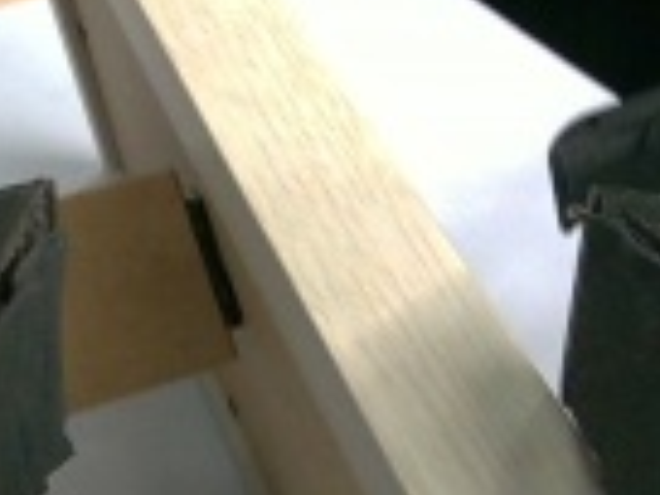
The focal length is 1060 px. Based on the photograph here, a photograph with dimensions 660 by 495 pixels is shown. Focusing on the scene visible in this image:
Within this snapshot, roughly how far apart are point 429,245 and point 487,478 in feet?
0.085

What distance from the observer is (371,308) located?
10.3 cm

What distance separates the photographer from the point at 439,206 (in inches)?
17.51

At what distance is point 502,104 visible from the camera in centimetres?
51.8

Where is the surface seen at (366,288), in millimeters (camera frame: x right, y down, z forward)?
(3, 4, 104)

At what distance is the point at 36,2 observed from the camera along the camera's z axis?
1.500ft

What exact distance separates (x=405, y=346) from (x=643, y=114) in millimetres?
129

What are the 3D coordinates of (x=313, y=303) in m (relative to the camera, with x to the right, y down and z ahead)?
(-0.002, 0.005, 0.102)

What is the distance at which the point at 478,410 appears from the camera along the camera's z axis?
9.9 cm

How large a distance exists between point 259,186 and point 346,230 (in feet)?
0.035

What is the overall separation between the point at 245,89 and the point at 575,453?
0.186ft

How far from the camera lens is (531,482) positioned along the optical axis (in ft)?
0.315

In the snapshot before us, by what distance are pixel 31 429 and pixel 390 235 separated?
0.042m

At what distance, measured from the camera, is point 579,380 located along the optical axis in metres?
0.103

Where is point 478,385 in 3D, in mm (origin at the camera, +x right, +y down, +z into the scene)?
(13, 13, 100)

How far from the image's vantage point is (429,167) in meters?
0.463

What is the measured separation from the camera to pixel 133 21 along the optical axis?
0.493 ft
